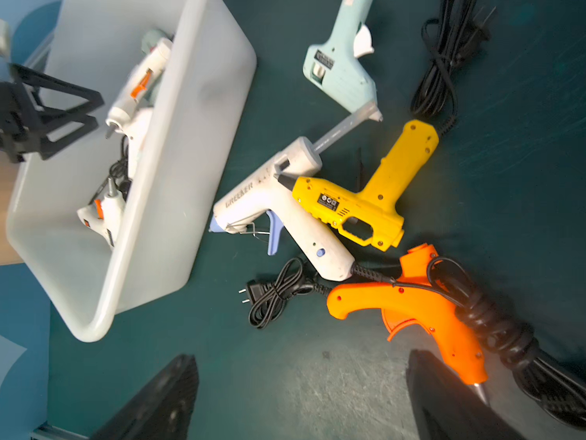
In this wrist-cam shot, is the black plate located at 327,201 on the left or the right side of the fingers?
right

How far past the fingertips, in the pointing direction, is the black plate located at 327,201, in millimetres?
169 mm

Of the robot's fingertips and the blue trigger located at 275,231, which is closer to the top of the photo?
the blue trigger located at 275,231

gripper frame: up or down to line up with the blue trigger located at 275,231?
down

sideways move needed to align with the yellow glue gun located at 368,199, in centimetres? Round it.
6 cm right

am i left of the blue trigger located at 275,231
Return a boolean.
false

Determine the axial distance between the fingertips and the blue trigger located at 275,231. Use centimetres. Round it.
20 cm

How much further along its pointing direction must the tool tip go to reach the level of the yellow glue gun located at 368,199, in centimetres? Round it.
17 cm

